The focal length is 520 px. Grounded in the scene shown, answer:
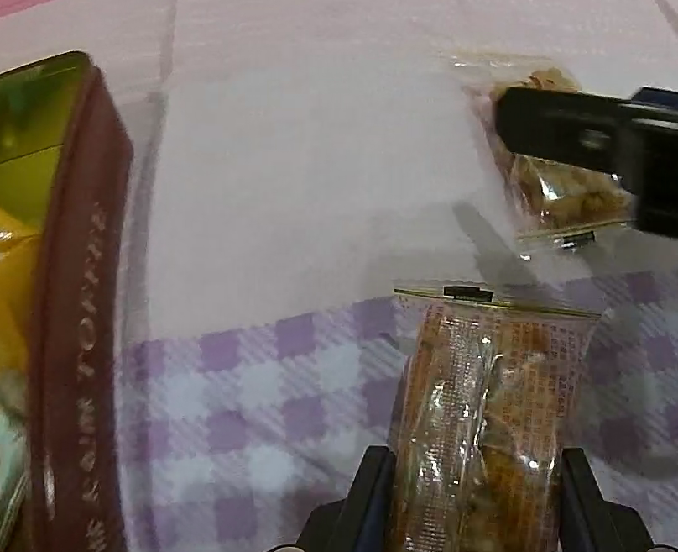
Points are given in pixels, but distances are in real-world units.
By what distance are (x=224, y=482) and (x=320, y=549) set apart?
75mm

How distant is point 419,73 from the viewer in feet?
0.710

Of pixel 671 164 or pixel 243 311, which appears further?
pixel 243 311

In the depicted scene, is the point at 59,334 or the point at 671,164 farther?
the point at 59,334

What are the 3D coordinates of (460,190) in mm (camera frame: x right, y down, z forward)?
(44, -32, 187)

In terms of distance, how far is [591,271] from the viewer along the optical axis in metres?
0.172

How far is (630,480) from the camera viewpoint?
13.8cm

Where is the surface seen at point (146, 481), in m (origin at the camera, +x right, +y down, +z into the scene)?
(-0.064, 0.061, 0.146)

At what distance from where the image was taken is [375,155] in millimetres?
195

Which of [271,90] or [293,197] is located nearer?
[293,197]

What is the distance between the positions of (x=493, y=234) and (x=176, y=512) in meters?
0.142

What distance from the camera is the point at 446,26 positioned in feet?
0.763

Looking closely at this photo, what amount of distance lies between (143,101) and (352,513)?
0.656 ft

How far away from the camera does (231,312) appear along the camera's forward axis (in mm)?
169

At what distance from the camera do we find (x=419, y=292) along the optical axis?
0.436 ft

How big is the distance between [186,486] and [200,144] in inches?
5.04

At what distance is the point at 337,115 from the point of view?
205 millimetres

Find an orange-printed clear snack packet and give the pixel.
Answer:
(483, 430)

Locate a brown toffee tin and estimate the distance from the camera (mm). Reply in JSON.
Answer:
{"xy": [79, 346], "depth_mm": 139}
